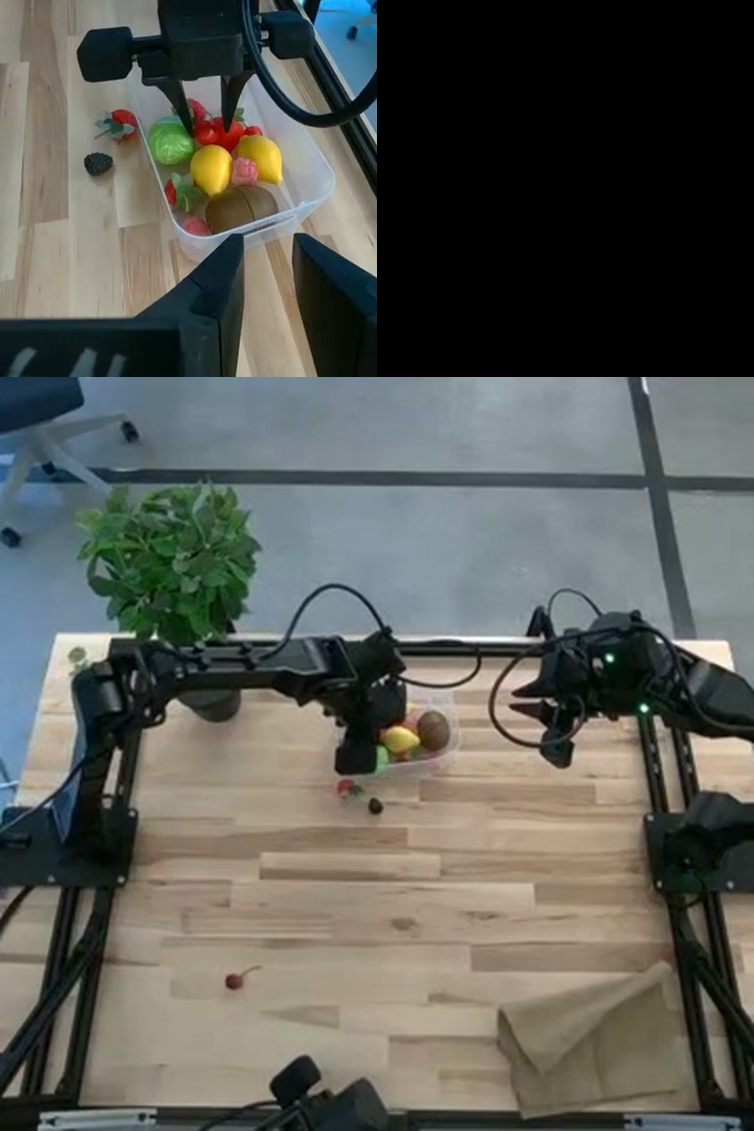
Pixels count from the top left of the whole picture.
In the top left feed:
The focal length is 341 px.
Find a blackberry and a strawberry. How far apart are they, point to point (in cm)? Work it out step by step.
Blackberry: pixel (100, 162), depth ≈ 33.7 cm
Strawberry: pixel (117, 125), depth ≈ 35.2 cm
Gap in the image plane ≈ 4.1 cm
Depth gap = 35.2 - 33.7 = 1.5 cm
Total distance = √(gap in the image plane² + depth gap²) = √(4.1² + 1.5²) = 4.4 cm
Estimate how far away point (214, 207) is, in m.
0.310
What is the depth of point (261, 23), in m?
0.251
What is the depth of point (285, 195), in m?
0.360
